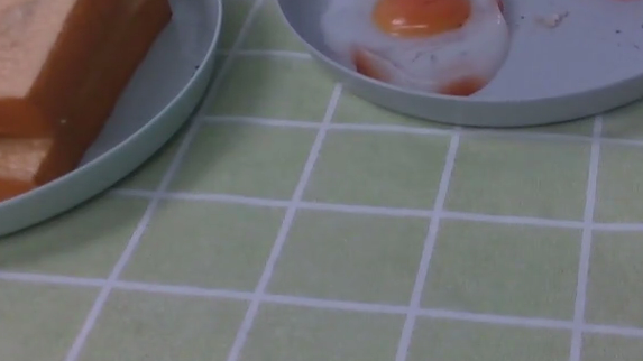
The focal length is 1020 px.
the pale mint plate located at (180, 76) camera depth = 39.2cm.
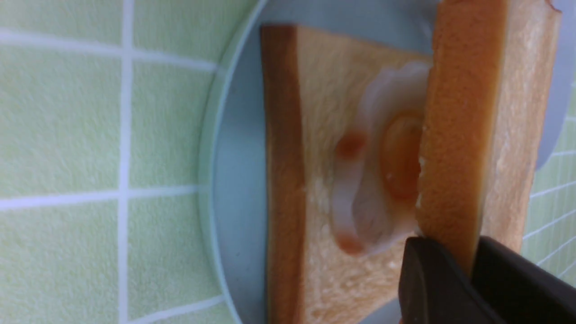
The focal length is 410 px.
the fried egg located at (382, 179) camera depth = 16.7cm.
